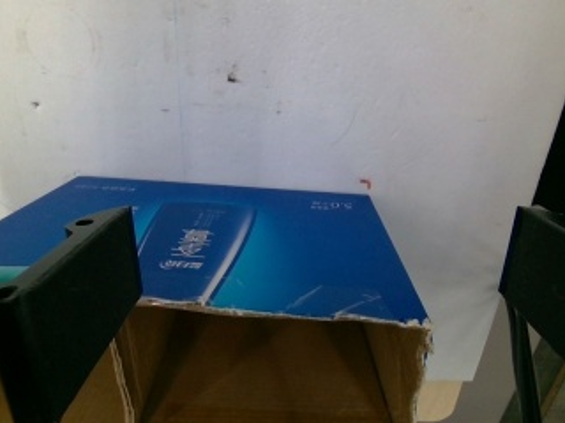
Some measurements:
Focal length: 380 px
Q1. Camera-to-pixel (292, 237) range? No need to be exact. Don't use digits.
A1. twenty-four centimetres

Q2. Quick one: how much further out is pixel (292, 332) than pixel (399, 371)? No need to be exact. Don't use digits.
A2. eight centimetres

Q3. Depth estimate for pixel (486, 39), please. No need to be exact. Don't use digits.
A3. twenty-eight centimetres

Q4. Estimate the camera's range to pixel (216, 203). No need to be exact. Don't use digits.
A4. twenty-nine centimetres

Q5. What is the distance between pixel (399, 371) and pixel (216, 203), measured point to point? No need to be exact. Don't use digits.
A5. seventeen centimetres

Q6. From this vantage point, how far off is pixel (46, 99)? No need to be exact. Don't use digits.
A6. thirty centimetres

Q7. How far off is pixel (292, 237) from pixel (292, 332)? No need to be exact. Don't use digits.
A7. ten centimetres

